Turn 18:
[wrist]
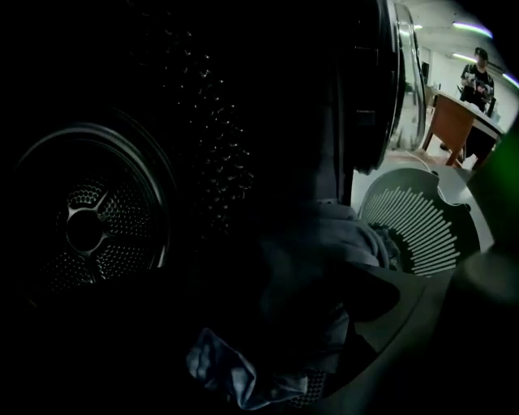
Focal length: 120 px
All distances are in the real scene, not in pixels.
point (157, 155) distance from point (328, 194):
423 mm
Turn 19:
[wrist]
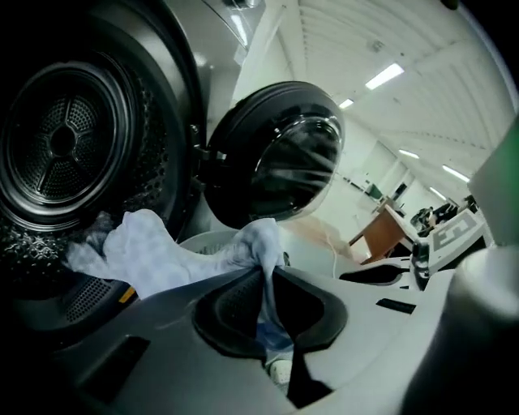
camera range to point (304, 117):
199 mm
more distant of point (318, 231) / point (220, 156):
point (318, 231)
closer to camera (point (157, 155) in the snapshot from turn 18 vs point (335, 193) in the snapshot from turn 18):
point (335, 193) in the snapshot from turn 18
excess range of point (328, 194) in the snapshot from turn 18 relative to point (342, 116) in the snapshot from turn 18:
50 mm
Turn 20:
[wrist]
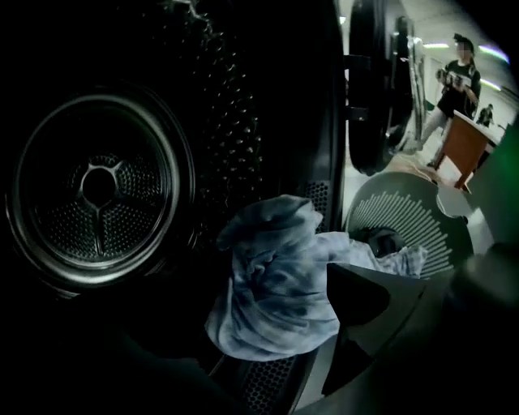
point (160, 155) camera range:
302 mm
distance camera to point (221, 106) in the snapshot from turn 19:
187 mm
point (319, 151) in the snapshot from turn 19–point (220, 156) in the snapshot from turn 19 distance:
240 mm
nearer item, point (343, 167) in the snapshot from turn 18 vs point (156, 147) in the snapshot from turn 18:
point (343, 167) in the snapshot from turn 18
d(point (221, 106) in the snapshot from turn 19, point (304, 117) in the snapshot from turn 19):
159 mm
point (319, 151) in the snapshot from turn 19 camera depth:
284 mm
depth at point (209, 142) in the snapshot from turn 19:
195 mm
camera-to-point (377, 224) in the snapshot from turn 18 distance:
347 mm
